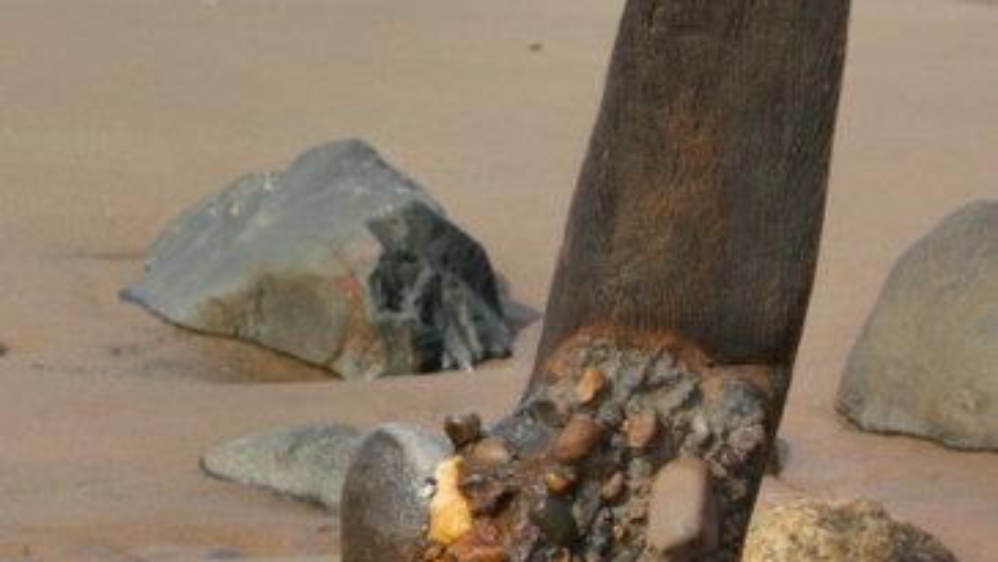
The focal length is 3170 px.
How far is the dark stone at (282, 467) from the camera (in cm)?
596.5
